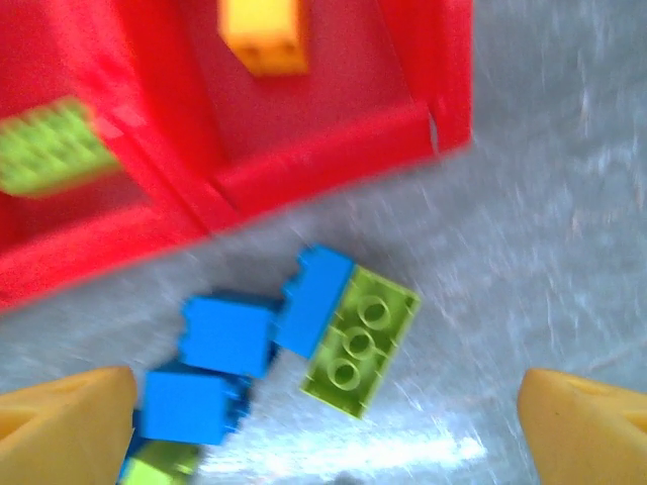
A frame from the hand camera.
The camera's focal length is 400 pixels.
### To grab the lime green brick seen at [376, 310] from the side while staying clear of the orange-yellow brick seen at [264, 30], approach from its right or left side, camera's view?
Right.

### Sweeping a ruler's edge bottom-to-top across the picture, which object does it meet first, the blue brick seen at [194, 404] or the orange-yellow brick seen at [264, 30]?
The blue brick.

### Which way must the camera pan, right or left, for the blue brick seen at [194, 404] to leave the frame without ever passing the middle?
Right.

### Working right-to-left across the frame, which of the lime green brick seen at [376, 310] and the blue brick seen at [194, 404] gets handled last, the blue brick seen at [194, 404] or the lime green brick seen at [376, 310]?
The blue brick.

